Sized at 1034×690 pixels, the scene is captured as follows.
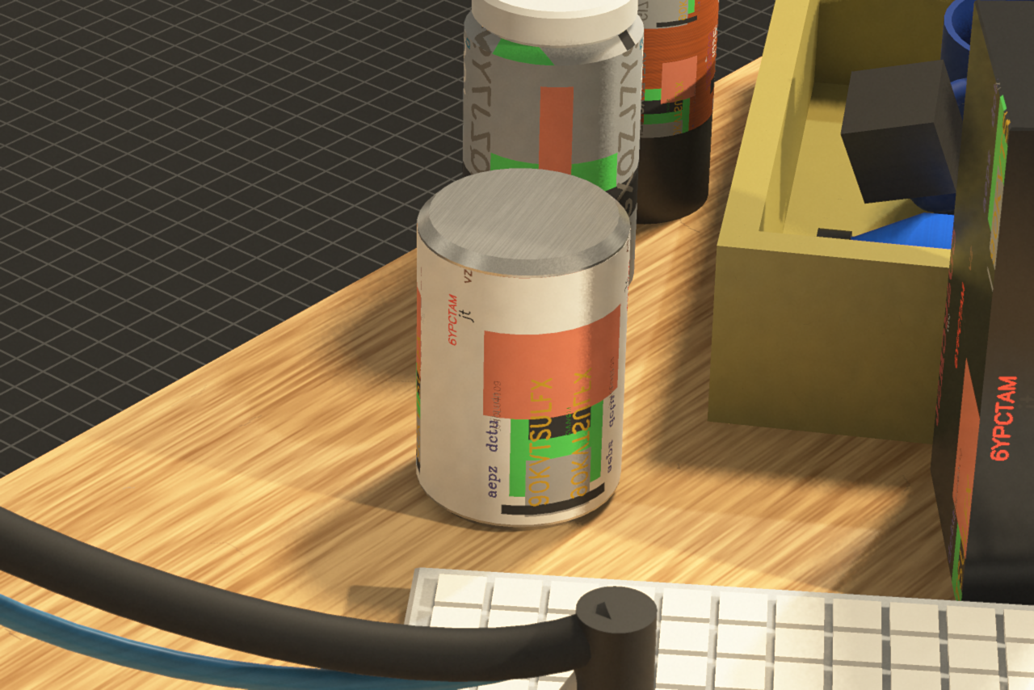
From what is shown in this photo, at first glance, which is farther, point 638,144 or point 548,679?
point 638,144

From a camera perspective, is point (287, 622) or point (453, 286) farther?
point (453, 286)

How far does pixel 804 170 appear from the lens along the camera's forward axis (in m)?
1.451

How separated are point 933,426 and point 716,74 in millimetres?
1648

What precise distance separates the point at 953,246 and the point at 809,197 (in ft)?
0.760

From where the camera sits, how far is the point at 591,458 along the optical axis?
1210 millimetres

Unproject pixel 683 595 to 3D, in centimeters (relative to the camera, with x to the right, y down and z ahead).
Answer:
(5.6, 8.4, 115.6)

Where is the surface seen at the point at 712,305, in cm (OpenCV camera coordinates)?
(7.7, -1.5, 135.8)

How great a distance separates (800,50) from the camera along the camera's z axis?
54.99 inches

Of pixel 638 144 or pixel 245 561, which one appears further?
pixel 638 144

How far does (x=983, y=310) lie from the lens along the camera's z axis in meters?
1.128

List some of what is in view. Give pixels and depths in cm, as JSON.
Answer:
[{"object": "can", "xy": [521, 347], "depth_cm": 117.5}]

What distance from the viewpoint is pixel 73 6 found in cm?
298.9

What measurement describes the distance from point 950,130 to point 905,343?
4.43 inches

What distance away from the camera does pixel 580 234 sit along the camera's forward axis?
1.178 m

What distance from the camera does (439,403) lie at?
3.944 feet

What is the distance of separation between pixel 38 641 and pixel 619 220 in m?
0.244

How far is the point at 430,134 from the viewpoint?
9.162ft
